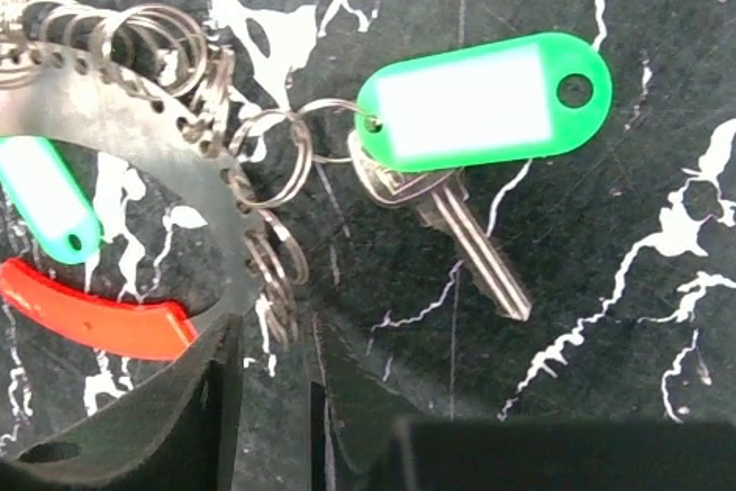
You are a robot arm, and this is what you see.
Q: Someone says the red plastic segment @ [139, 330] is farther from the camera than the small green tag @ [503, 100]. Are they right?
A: yes
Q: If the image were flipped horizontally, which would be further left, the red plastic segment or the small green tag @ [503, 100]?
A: the small green tag
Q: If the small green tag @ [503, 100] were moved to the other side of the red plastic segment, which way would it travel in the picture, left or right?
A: left
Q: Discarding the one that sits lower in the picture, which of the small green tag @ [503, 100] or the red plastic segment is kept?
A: the small green tag
